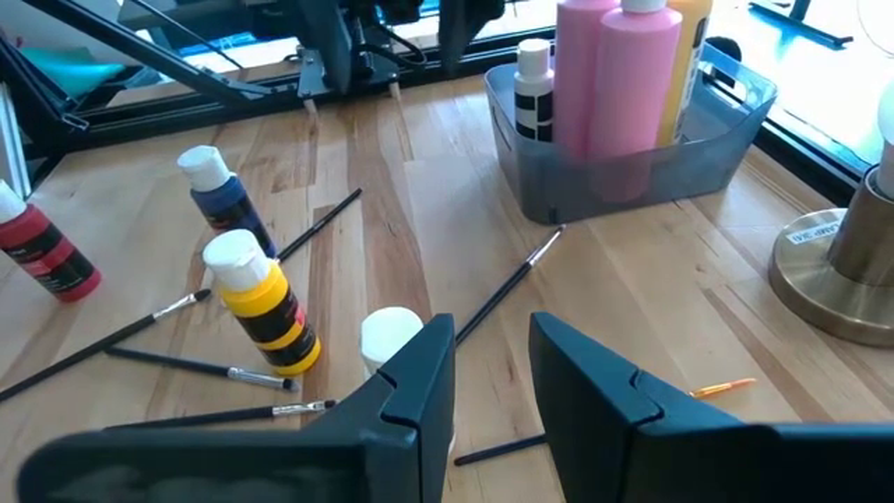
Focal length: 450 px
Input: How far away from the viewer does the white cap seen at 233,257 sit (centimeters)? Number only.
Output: 22.7
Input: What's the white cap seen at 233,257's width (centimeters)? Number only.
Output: 2.5
